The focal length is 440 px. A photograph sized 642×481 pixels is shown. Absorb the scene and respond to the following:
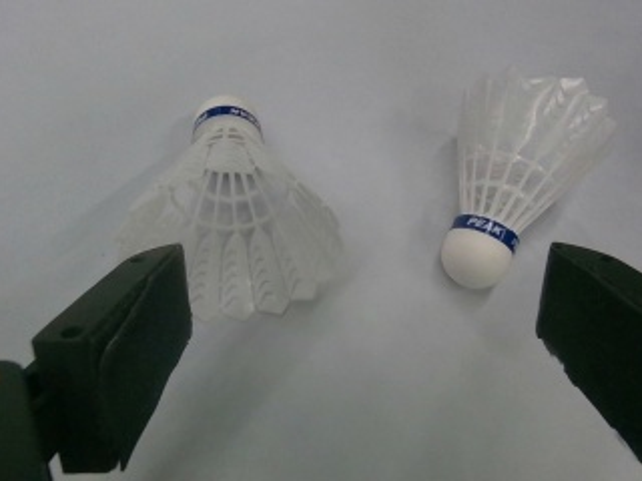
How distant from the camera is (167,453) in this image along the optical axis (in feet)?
0.41

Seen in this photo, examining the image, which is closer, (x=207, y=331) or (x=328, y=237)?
(x=207, y=331)

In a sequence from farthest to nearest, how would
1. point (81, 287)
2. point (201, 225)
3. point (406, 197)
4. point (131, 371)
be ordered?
point (406, 197), point (201, 225), point (81, 287), point (131, 371)

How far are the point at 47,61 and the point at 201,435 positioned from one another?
0.16 metres

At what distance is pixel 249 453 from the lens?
0.422ft

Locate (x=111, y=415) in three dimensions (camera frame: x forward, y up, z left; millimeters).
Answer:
(64, -26, 31)

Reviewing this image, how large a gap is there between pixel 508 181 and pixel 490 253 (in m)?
0.03

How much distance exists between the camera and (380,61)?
225 mm

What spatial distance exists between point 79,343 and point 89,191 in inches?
4.38

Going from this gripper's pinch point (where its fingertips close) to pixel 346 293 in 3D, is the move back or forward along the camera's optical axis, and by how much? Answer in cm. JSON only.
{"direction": "forward", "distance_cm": 4.7}

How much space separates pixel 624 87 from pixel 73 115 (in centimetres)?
30.6

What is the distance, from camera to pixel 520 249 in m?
0.19

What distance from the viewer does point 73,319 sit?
65 millimetres

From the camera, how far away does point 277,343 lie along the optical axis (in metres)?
0.15

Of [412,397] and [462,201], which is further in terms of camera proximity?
[462,201]

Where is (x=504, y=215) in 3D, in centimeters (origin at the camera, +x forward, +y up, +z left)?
(15.9, 0.9, -6.7)

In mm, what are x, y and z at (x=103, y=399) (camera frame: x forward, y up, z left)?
(62, -23, 31)

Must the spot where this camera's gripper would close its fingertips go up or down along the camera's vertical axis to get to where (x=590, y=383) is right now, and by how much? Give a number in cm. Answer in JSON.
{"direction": "down", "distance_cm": 2.0}

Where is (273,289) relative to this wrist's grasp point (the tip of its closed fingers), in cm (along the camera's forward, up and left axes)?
(4.1, -1.1, 2.7)

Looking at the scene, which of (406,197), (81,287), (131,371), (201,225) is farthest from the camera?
(406,197)

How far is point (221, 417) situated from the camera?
131 mm

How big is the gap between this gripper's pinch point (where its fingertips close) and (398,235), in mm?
69

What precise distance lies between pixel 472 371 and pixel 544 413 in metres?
0.03

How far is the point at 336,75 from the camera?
212 millimetres

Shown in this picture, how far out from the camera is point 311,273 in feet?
0.53

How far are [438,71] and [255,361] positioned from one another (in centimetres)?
18.0
